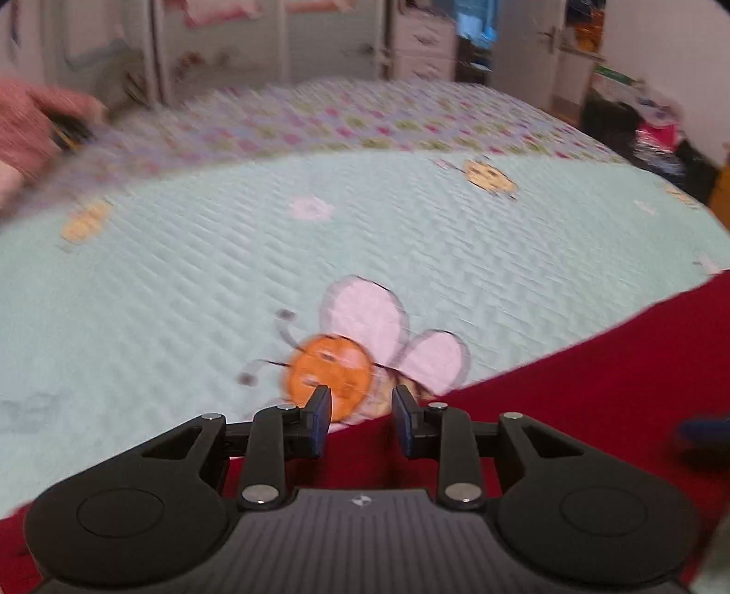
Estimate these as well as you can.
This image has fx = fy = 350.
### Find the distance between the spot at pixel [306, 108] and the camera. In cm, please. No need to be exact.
Roughly 72 cm.

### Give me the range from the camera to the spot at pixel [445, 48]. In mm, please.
Roughly 1623 mm.

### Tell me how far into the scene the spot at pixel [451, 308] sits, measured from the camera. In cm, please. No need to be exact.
Roughly 26 cm.

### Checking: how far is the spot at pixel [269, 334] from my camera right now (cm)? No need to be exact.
Roughly 24 cm.

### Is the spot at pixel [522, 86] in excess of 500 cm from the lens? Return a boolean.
False

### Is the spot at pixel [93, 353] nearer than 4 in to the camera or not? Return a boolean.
False

